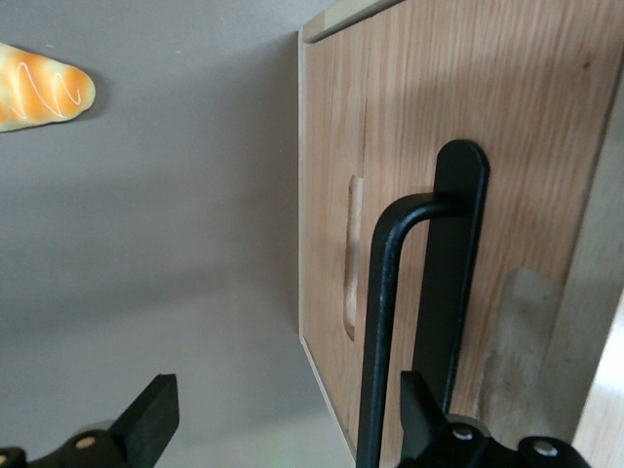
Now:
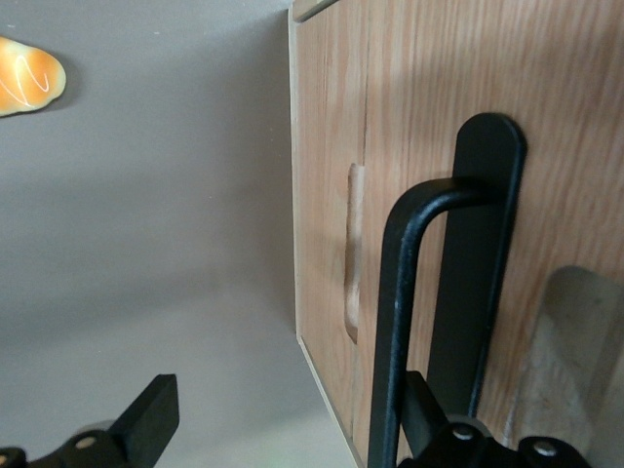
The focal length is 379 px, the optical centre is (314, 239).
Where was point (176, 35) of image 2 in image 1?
[196, 54]
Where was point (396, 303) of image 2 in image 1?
[381, 297]
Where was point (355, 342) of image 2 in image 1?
[352, 340]
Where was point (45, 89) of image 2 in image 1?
[77, 102]
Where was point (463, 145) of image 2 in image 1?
[442, 165]
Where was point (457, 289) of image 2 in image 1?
[436, 288]
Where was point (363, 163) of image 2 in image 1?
[362, 175]
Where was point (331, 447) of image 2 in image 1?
[330, 445]
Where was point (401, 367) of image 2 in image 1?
[385, 352]
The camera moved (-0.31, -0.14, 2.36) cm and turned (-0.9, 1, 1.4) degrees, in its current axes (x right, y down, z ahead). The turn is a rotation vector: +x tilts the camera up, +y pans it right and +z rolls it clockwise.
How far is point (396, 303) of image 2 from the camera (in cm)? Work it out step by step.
In image 1: (381, 297)
Lens distortion: small
With the camera's turn undone = (381, 297) rotated by (0.9, -1, -1.4) degrees = (375, 289)
Shift in x = 375 − 396 = -21 px
Pixels from centre = 375 − 314 = 61 px
Depth = (focal length × move right − pixels from centre × move ahead) / shift = (379 × (-0.31) − 61 × 2.36) / (-21) = (-117.49 − 143.96) / (-21) = -261.45 / (-21) = 12.4 cm
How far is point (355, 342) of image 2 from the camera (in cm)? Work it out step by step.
In image 1: (352, 340)
Lens distortion: small
With the camera's turn undone = (352, 340) rotated by (0.9, -1, -1.4) degrees = (348, 333)
Shift in y = 333 − 342 = -9 px, too small to triangulate
Depth ≈ 26.4 cm
